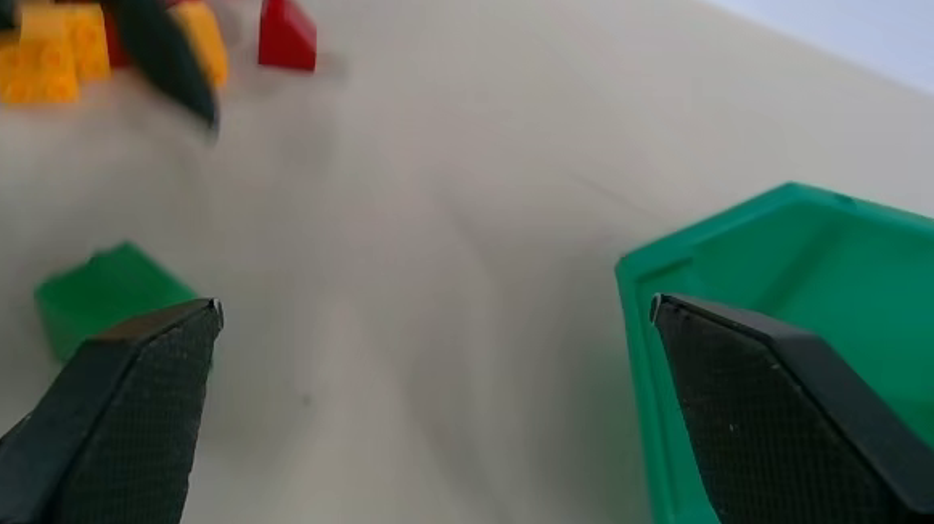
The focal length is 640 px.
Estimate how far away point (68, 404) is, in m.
0.065
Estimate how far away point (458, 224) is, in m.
0.281
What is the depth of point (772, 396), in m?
0.071
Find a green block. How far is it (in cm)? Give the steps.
Location: (118, 286)
Opposite edges: (43, 325), (162, 268)
Span in pixels = √((162 − 43)² + (325 − 268)²) = 132 px
Real span ≈ 3.7 cm
Depth = focal length × real span ÷ span in pixels = 640 × 3.7 ÷ 132 = 17.9 cm
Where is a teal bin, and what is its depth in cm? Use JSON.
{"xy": [828, 262], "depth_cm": 21.0}
